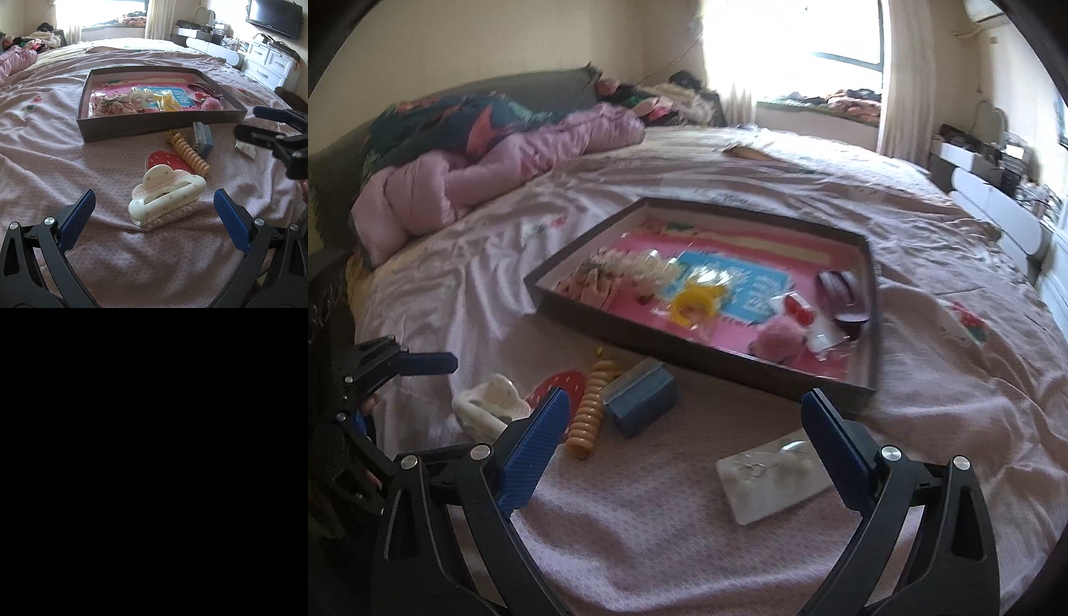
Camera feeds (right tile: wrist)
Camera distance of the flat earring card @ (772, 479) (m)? roughly 0.131 meters
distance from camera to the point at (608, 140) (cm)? roughly 103.4 centimeters
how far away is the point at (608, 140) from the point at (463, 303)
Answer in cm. roughly 104.6 centimeters
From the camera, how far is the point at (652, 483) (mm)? roughly 140 millimeters
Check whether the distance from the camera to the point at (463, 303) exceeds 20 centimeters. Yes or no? yes
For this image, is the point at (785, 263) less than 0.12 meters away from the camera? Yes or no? no
